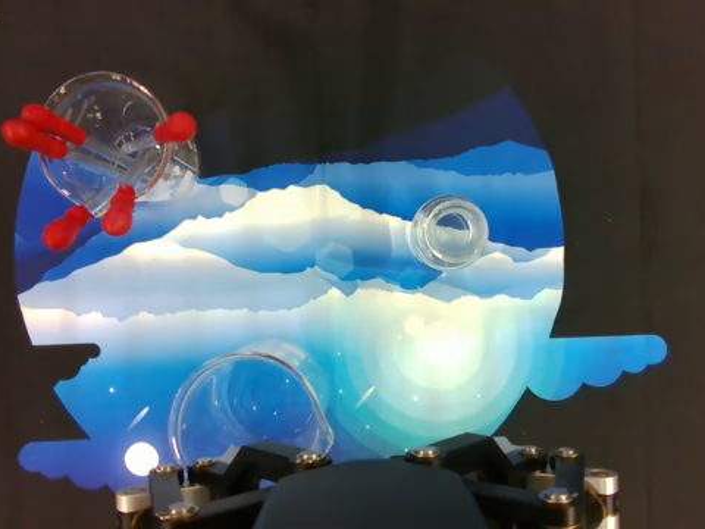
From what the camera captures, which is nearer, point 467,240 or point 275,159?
point 467,240

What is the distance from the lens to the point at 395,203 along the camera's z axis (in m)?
0.447

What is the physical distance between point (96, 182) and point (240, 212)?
0.101 meters

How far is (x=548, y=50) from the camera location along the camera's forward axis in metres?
0.444

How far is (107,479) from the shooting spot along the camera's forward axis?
17.73 inches

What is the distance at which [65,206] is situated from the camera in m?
0.450

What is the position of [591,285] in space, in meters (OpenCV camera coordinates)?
(0.162, 0.014, 0.445)

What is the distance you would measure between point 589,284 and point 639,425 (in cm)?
10.2

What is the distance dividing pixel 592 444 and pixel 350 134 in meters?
0.267

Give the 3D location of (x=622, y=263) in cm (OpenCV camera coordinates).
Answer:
(18.3, -0.1, 44.5)

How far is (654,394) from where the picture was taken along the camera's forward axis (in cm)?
44.5

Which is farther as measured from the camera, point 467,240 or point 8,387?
point 8,387

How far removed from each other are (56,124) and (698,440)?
1.458 feet

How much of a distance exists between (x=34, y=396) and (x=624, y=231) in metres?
0.412

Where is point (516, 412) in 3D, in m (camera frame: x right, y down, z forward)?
(0.111, 0.100, 0.447)

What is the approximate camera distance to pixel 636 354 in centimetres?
44.5

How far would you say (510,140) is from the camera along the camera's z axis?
446 mm

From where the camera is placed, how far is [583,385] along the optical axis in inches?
17.56

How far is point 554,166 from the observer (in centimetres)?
44.5

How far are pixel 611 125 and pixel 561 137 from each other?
3.4 centimetres
